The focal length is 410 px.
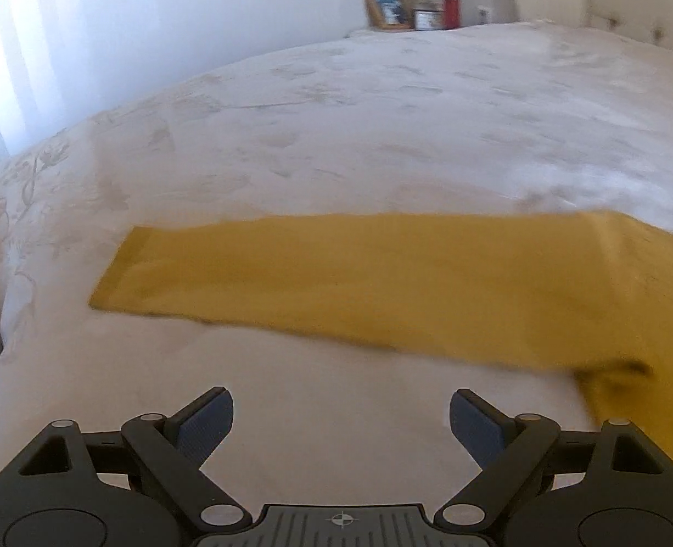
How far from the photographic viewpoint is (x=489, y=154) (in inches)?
13.06

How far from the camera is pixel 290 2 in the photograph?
114.5cm

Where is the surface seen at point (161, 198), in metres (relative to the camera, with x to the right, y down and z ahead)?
(-0.145, -0.064, 0.313)

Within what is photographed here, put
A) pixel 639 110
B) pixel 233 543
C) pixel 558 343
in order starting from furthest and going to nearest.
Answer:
pixel 639 110
pixel 558 343
pixel 233 543

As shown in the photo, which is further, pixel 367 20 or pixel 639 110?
pixel 367 20

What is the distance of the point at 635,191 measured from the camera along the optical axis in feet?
0.941

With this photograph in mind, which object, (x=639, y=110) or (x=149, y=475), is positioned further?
(x=639, y=110)

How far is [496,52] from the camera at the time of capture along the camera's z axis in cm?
62.8

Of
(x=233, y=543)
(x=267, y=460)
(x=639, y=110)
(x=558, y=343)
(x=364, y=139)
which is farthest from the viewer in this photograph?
(x=639, y=110)

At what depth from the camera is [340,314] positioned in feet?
0.685

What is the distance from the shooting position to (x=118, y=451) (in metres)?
0.080

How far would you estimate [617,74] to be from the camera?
0.614 metres

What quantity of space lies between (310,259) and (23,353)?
0.196 m

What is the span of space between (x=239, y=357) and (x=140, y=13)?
115.1 centimetres

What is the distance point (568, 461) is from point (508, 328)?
0.390 feet

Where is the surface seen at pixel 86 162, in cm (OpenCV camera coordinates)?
(-26.0, -12.1, 35.8)

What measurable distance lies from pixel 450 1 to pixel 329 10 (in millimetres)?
431

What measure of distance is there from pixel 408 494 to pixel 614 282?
17.8 cm

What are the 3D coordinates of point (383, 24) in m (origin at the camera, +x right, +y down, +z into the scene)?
(0.173, -0.935, 1.318)

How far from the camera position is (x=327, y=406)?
0.171 m

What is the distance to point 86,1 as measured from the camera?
757mm

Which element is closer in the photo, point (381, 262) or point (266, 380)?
point (266, 380)

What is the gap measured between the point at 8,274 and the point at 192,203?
170 millimetres
